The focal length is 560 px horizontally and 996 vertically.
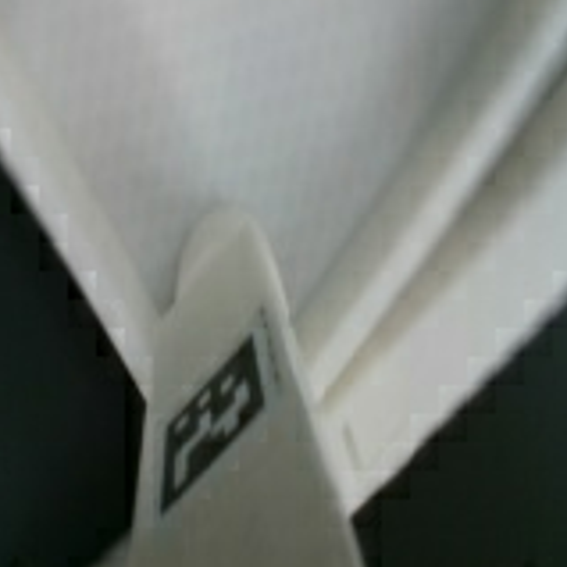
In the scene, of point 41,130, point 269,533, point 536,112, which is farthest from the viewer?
point 536,112

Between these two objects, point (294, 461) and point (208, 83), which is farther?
point (208, 83)

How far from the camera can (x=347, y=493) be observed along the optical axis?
17.2 cm

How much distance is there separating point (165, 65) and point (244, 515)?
11.1 centimetres

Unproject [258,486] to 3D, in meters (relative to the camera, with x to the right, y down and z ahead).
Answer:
(-0.004, 0.017, 0.082)

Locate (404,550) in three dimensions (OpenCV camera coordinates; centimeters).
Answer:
(4.5, 5.6, 21.3)

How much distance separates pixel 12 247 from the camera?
0.174 m

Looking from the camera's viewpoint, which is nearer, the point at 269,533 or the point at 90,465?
the point at 269,533

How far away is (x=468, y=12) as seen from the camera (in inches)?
7.16

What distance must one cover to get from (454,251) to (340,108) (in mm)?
43

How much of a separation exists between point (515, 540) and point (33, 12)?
0.647 ft

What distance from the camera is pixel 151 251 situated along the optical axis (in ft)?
0.589

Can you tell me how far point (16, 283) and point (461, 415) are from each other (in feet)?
0.508

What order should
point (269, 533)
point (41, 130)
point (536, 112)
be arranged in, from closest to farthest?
point (269, 533) < point (41, 130) < point (536, 112)

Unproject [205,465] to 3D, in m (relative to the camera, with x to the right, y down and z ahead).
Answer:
(-0.013, 0.017, 0.093)

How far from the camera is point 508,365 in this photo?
206mm

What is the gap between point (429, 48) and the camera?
0.182 m

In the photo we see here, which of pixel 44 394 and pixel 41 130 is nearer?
pixel 41 130

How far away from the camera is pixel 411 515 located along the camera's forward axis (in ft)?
0.691

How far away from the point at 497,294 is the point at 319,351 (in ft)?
0.171

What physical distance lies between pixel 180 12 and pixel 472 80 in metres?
0.090

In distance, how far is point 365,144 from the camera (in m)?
0.184

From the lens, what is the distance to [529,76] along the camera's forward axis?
163mm
